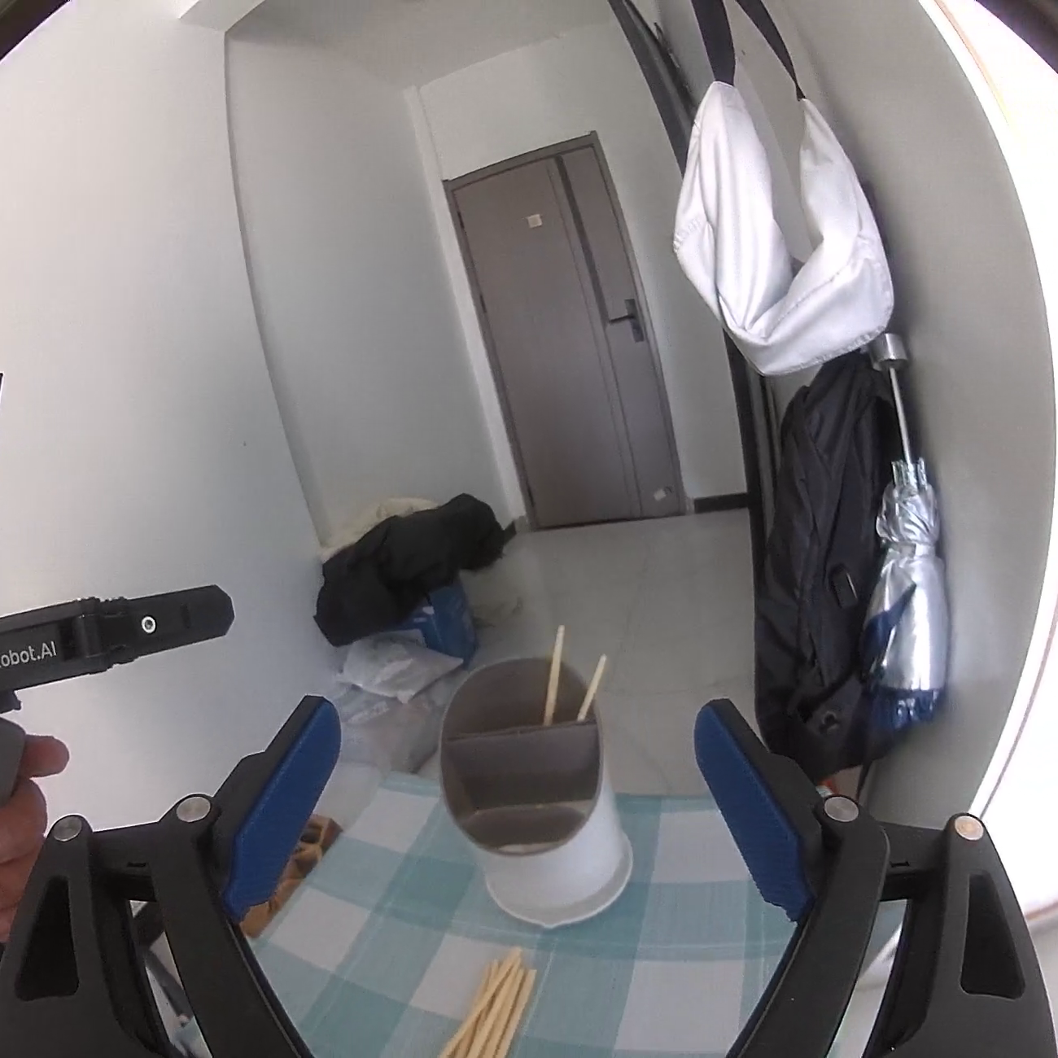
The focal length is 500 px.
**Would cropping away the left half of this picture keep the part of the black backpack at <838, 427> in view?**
Yes.

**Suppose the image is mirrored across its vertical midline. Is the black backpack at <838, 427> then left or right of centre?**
Left.

